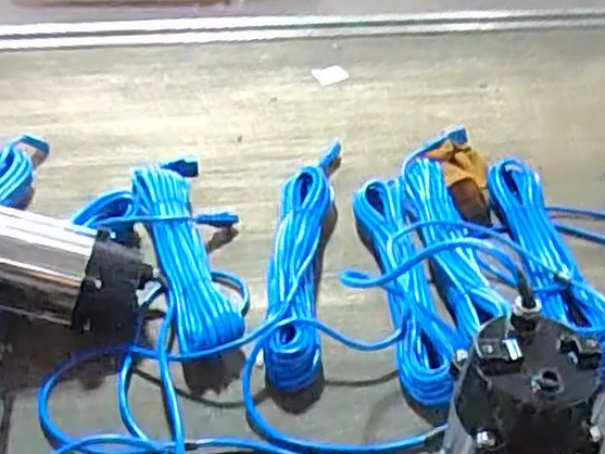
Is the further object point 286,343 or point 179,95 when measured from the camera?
point 179,95

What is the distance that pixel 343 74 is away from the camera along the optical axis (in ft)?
4.46

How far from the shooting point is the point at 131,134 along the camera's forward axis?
1232 mm

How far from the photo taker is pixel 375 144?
1.19 meters

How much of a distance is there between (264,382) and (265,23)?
3.018 ft

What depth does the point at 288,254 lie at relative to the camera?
2.990 feet

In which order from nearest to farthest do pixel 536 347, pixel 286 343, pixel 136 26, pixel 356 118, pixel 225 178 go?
pixel 536 347 < pixel 286 343 < pixel 225 178 < pixel 356 118 < pixel 136 26

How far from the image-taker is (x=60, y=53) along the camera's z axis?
1.46m

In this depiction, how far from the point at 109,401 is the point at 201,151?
0.50 m

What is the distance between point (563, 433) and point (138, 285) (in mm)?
485

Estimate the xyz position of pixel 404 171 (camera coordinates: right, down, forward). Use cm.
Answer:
(14.2, -7.8, 103.2)

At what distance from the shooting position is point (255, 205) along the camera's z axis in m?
1.05

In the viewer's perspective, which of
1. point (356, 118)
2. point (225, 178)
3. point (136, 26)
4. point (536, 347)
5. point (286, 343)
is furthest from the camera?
point (136, 26)

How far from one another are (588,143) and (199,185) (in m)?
0.63

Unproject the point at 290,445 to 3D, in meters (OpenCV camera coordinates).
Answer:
(-0.012, 0.216, 0.731)

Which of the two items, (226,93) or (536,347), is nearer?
(536,347)

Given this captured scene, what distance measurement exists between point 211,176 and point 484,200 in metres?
0.40

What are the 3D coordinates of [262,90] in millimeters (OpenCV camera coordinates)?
(-72, -244, 1329)

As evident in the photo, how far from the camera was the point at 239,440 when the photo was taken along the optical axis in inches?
28.87

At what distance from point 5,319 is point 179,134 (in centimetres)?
49.8

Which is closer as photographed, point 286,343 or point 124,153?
point 286,343

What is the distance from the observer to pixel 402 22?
158.9 cm

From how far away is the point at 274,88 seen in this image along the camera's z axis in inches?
51.88
